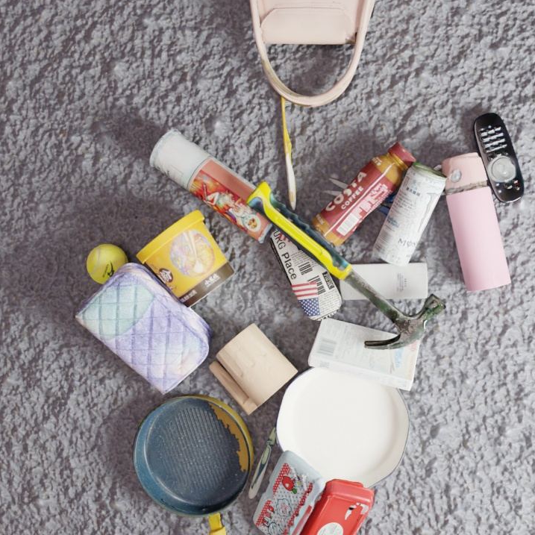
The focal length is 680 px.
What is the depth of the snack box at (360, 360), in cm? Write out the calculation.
Opposite edges: (315, 340), (416, 366)
Actual size parallel to the image plane ≈ 15.9 cm
Size in the image = √((416 - 315)² + (366 - 340)²) = 104 px
Depth = focal length × actual size / size in the image = 680 × 15.9 / 104 = 104.0 cm
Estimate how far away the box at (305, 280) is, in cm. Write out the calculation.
Opposite edges: (275, 228), (321, 320)
Actual size parallel to the image plane ≈ 16.0 cm
Size in the image = √((321 - 275)² + (320 - 228)²) = 103 px
Depth = focal length × actual size / size in the image = 680 × 16.0 / 103 = 105.6 cm
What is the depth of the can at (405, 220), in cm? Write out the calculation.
Opposite edges: (431, 167), (386, 262)
Actual size parallel to the image plane ≈ 15.4 cm
Size in the image = √((431 - 386)² + (262 - 167)²) = 105 px
Depth = focal length × actual size / size in the image = 680 × 15.4 / 105 = 99.7 cm
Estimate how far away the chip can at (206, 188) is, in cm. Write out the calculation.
Opposite edges: (155, 144), (271, 227)
Actual size parallel to the image plane ≈ 22.0 cm
Size in the image = √((271 - 155)² + (227 - 144)²) = 143 px
Depth = focal length × actual size / size in the image = 680 × 22.0 / 143 = 104.6 cm
